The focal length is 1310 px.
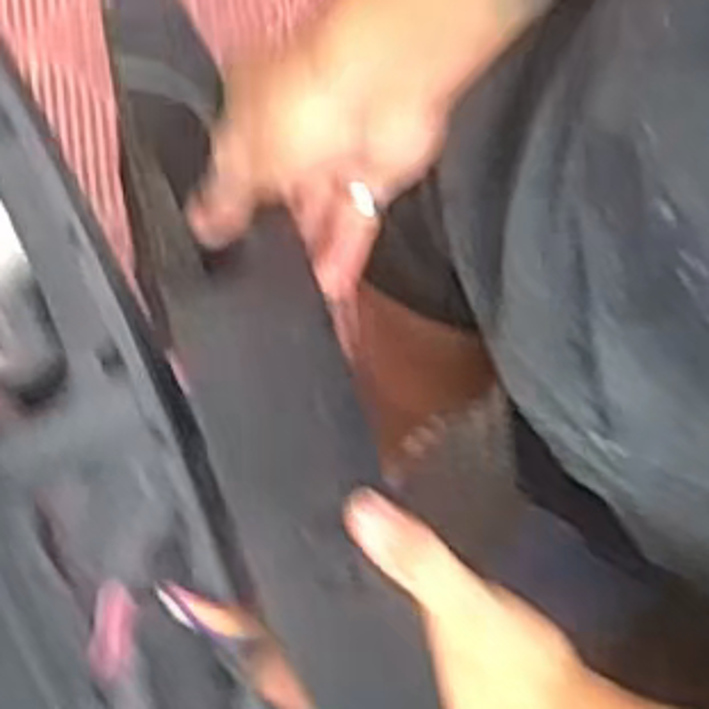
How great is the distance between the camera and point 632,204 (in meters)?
0.430

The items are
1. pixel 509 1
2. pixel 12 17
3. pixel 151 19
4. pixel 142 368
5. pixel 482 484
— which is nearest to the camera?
pixel 509 1

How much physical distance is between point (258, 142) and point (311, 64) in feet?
0.144

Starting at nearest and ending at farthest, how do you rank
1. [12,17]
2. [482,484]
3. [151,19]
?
[151,19]
[482,484]
[12,17]

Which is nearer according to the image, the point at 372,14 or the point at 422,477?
the point at 372,14

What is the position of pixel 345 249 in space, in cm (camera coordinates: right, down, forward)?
(-0.4, -4.8, 60.3)

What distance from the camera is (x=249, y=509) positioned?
50.3 cm

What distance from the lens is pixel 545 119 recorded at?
20.40 inches

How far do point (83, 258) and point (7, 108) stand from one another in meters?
0.080

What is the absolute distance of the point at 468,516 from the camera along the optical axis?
49.51 inches

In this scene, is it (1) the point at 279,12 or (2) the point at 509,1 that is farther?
(1) the point at 279,12

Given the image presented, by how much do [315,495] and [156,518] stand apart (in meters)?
0.133

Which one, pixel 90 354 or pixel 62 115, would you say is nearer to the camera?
pixel 90 354

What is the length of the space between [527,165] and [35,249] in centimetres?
22.4

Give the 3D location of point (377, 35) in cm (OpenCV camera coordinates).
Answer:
(0.8, -12.0, 50.1)

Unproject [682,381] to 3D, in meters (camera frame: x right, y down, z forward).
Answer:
(0.110, 0.009, 0.447)

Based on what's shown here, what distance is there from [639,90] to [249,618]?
27.4cm

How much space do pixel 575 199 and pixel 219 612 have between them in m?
0.227

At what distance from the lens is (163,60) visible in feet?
2.150

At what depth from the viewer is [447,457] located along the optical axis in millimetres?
1248

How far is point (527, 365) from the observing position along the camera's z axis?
0.606 metres

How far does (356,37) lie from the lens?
504 mm

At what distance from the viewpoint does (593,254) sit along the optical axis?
1.571 ft
